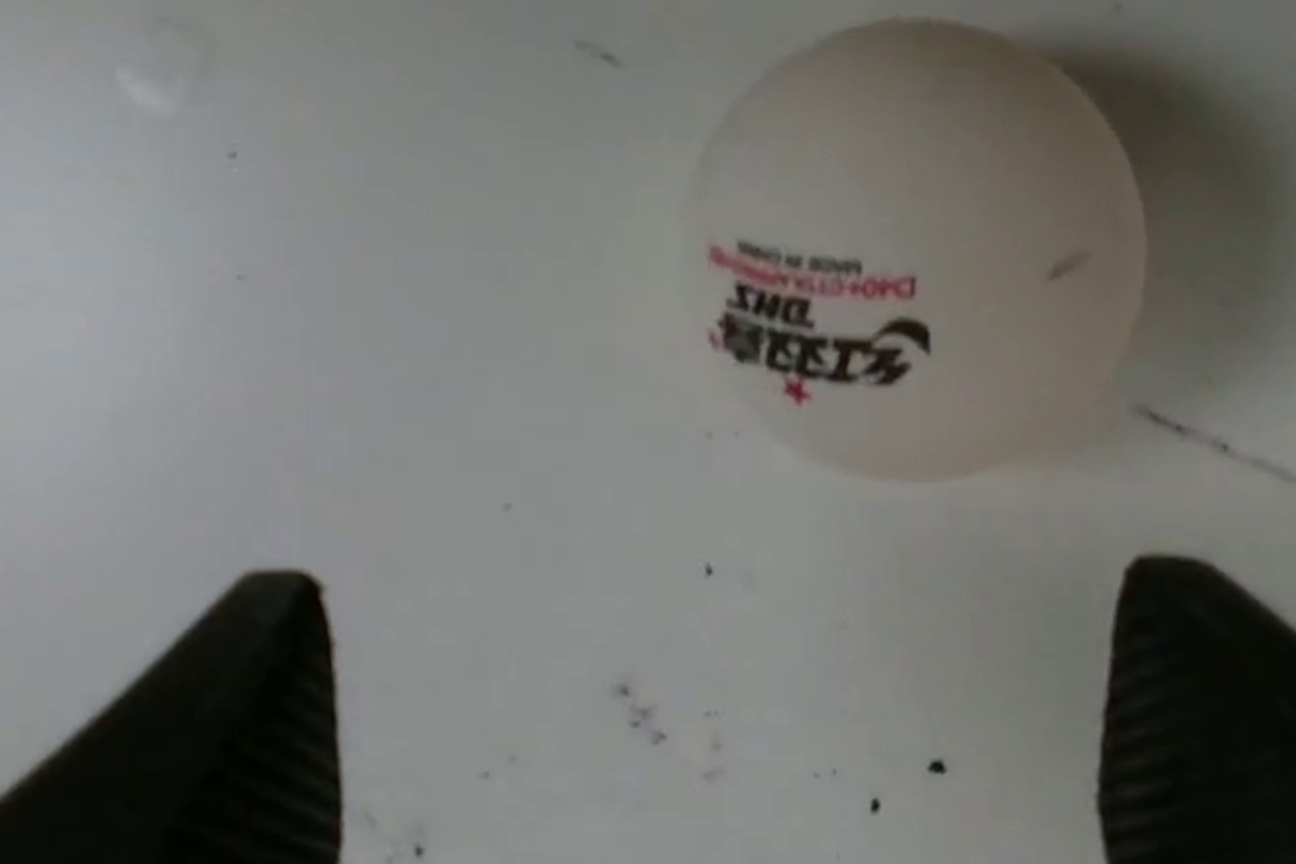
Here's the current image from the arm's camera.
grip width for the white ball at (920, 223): 0.038 m
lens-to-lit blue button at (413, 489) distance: lit blue button not found
